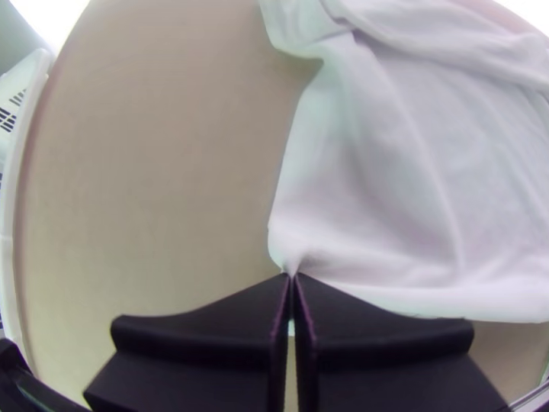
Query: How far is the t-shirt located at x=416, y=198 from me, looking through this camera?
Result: Maybe 6.5 inches.
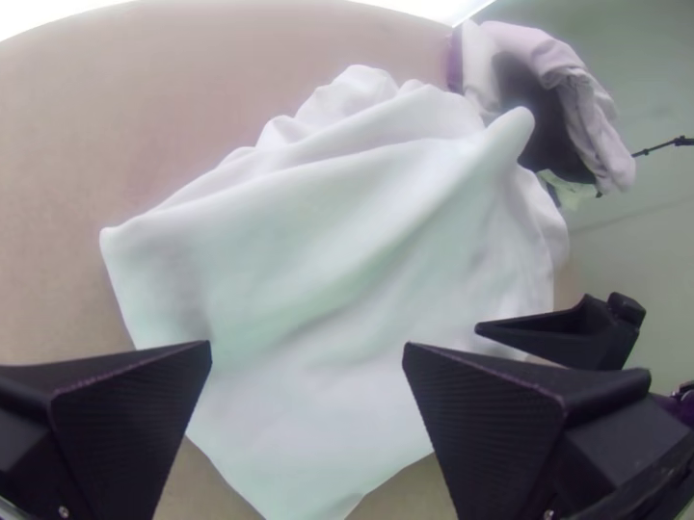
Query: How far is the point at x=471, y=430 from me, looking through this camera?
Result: Maybe 2.8 inches.
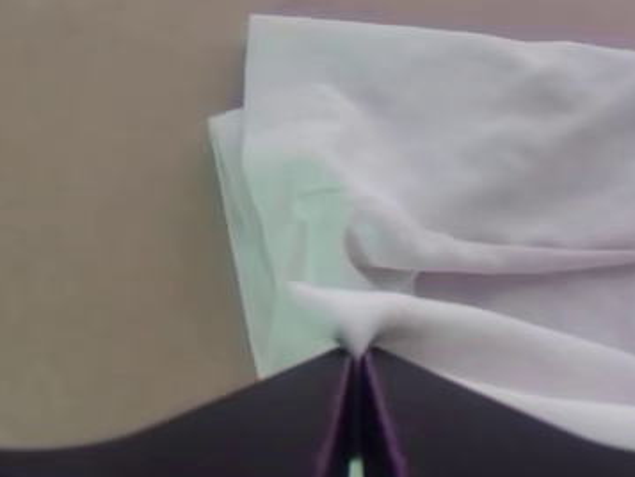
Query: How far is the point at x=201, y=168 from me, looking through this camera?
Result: Maybe 10.2 inches.
